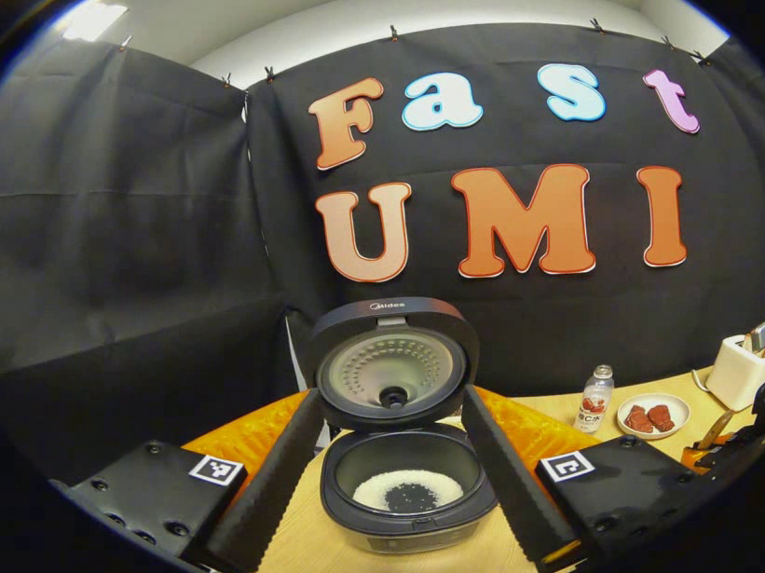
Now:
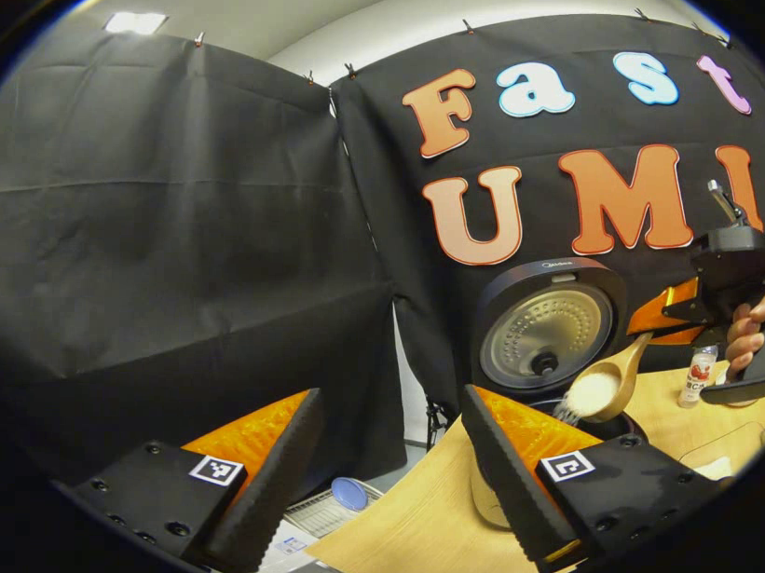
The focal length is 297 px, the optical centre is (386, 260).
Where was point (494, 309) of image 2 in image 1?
[320, 347]
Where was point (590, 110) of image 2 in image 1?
[497, 125]
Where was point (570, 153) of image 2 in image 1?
[466, 170]
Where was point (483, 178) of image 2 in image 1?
[373, 193]
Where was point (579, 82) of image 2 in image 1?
[492, 95]
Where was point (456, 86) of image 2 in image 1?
[362, 95]
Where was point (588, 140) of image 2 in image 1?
[489, 157]
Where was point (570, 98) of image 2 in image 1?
[478, 111]
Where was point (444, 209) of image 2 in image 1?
[335, 223]
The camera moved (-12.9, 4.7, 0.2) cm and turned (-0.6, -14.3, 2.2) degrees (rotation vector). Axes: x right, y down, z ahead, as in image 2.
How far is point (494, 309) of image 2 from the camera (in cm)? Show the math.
Same point in image 1: (320, 347)
Lens distortion: too large to triangulate
Depth by eye ≈ 36.0 cm
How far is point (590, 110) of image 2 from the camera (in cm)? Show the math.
Same point in image 1: (497, 125)
Lens distortion: too large to triangulate
Depth by eye ≈ 61.0 cm
